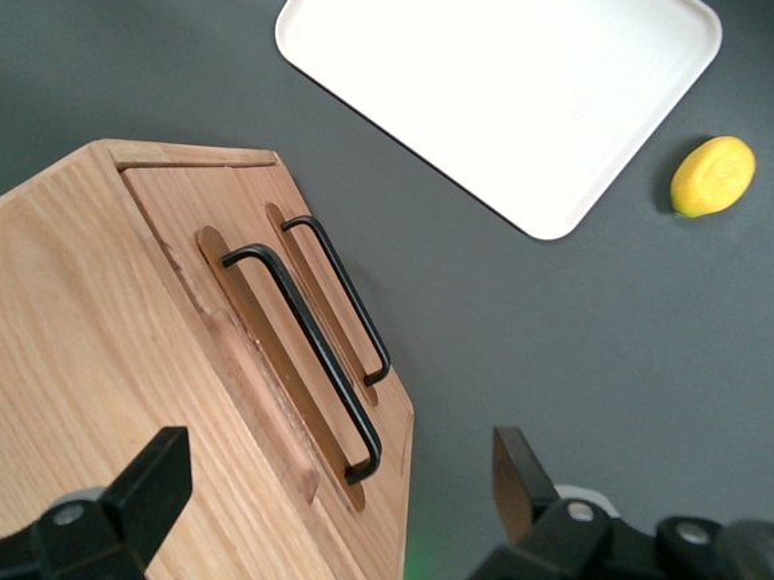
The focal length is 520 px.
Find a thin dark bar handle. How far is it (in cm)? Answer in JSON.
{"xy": [357, 472], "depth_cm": 31.9}
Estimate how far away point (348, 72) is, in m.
0.541
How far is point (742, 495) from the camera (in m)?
0.584
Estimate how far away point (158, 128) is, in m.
0.583
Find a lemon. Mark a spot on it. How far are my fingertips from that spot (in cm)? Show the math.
Where the fingertips would meet: pixel (336, 436), depth ≈ 15.5 cm
Lemon: pixel (717, 171), depth ≈ 48.4 cm
Ahead = object depth - fingertip depth = 48.4 - 15.5 = 32.9 cm
Right of the fingertips ≈ 34.1 cm
Down from the fingertips ≈ -13.7 cm
Distance = √(ahead² + right² + down²) = √(32.9² + 34.1² + (-13.7)²) = 49.3 cm
